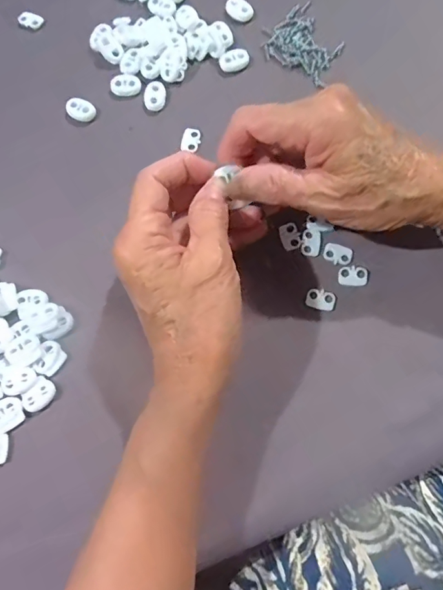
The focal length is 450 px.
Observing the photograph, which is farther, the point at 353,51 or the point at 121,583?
the point at 353,51

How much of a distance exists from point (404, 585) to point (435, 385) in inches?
4.54

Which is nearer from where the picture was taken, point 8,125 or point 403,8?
point 403,8

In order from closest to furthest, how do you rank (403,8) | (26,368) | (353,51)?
(26,368), (403,8), (353,51)

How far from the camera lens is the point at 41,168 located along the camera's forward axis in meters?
0.67

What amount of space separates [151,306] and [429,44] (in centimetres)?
49.4

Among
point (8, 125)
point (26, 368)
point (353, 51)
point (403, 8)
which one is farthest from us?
point (8, 125)

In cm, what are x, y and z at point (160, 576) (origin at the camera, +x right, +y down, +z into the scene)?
(-3.0, 13.9, 22.0)

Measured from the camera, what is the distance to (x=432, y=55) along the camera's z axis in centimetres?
51.4

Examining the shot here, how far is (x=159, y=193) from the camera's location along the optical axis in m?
0.24

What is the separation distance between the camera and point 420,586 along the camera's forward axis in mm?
236

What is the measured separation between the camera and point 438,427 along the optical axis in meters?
0.28

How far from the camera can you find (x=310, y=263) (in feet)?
0.99

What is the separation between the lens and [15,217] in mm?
630

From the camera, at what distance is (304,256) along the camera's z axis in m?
0.30

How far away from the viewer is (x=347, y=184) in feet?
0.76

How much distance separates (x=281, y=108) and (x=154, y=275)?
0.11m

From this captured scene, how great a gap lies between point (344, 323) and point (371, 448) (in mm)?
80

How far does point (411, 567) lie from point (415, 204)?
19.8cm

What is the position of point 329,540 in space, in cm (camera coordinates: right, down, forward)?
(6.7, 15.4, 28.0)

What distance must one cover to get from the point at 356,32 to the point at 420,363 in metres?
0.47

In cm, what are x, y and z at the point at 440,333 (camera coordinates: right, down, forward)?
(14.1, 2.5, 28.9)
